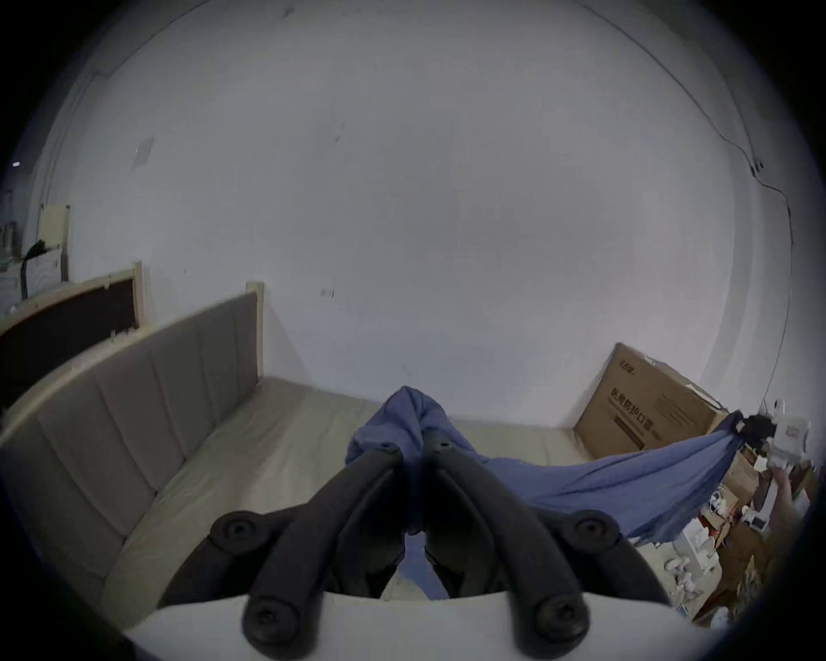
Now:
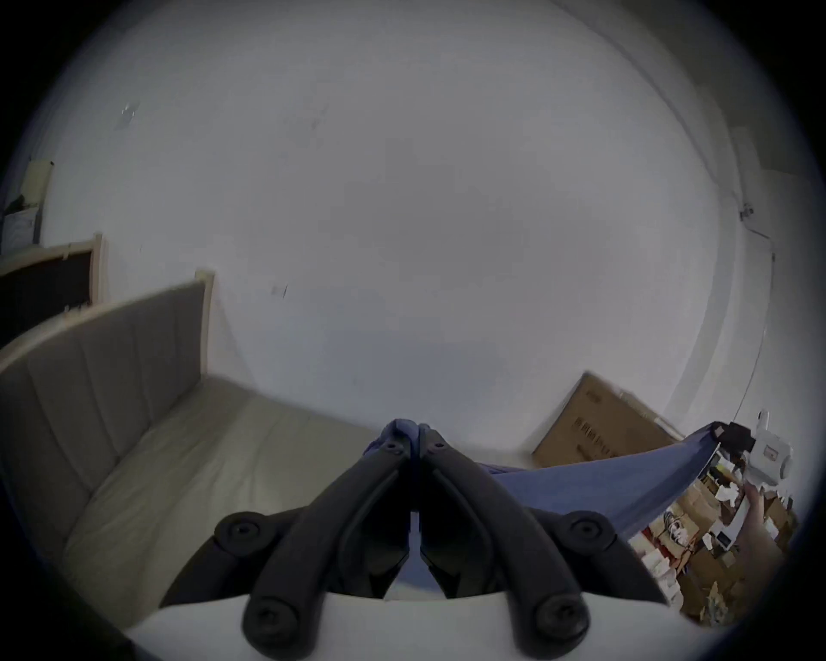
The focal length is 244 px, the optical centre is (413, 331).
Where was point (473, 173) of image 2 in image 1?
[495, 166]
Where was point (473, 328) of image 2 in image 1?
[510, 310]
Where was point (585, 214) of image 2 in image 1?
[602, 192]
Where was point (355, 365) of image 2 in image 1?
[406, 354]
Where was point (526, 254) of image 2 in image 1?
[552, 237]
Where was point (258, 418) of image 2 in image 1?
[318, 411]
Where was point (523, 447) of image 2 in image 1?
[564, 422]
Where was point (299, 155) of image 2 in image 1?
[331, 167]
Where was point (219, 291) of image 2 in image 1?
[270, 299]
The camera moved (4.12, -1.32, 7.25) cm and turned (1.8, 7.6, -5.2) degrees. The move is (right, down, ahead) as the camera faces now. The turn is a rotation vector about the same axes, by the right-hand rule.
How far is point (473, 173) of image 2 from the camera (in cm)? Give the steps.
In image 1: (495, 166)
Lens distortion: too large to triangulate
Depth by eye ≈ 65.2 cm
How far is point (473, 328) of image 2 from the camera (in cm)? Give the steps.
In image 1: (510, 310)
Lens distortion: small
Corrected for the turn = (510, 310) rotated by (-1.8, -7.6, 5.2) degrees = (475, 325)
Disparity in y = 325 - 328 = -3 px, too small to triangulate
Depth by eye ≈ 80.6 cm
